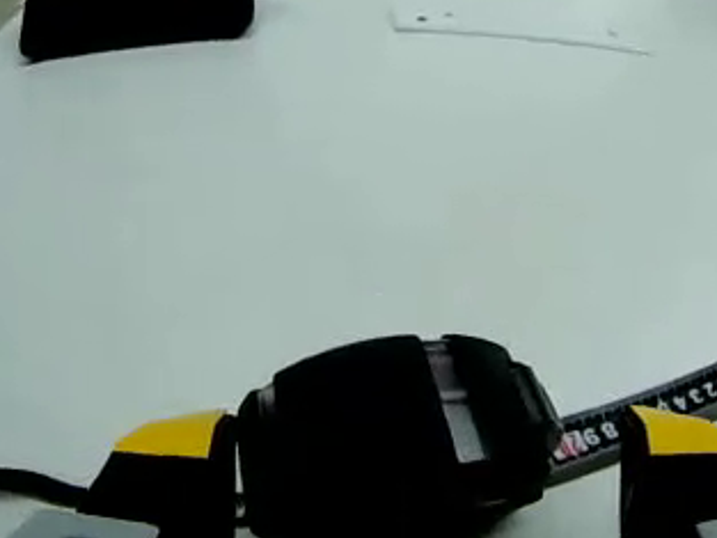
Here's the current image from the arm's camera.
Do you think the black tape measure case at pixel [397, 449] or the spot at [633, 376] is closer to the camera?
The black tape measure case at pixel [397, 449].
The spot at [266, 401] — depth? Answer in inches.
Roughly 4.6in.
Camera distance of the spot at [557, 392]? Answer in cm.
Roughly 19.7cm.
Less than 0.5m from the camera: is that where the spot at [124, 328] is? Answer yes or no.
Yes.
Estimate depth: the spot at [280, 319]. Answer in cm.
Roughly 21.9cm.
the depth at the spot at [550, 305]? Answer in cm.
Roughly 22.6cm.
